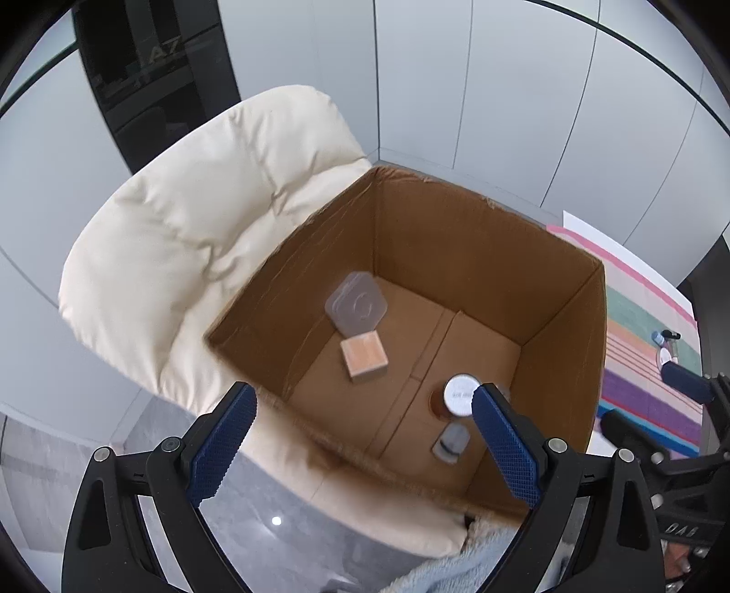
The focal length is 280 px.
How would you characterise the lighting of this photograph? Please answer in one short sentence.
The scene is brightly and fairly evenly lit.
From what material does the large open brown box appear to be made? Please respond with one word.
Cardboard
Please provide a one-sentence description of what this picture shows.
Two black gripper fingers with blue pads are positioned over an open brown box holding several small items, with a cream-coloured cushion beside it and a striped cloth to the right.
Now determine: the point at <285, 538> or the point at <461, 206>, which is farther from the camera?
The point at <285, 538>
